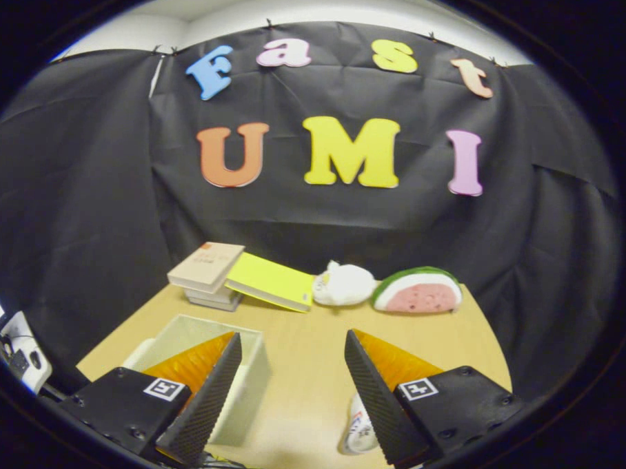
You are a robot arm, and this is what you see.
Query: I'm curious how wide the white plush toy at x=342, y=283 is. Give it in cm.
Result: I'd say 17.6 centimeters.
